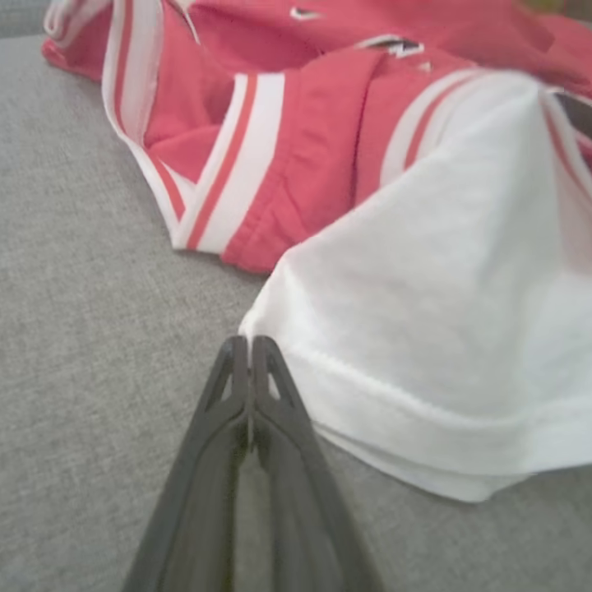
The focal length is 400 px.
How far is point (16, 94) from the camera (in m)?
0.180
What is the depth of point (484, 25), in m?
0.175
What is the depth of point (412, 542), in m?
0.095
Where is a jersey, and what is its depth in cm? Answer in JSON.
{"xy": [261, 91], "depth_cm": 13.1}
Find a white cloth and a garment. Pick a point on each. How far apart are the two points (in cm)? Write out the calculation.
White cloth: pixel (458, 317), depth: about 8.8 cm
Garment: pixel (370, 161), depth: about 10.4 cm
Difference across the image: about 4.3 cm
Depth difference = 10.4 - 8.8 = 1.6 cm
Straight-line distance = sqrt(difference across the image^2 + depth difference^2) = sqrt(4.3^2 + 1.6^2) = 4.6 cm
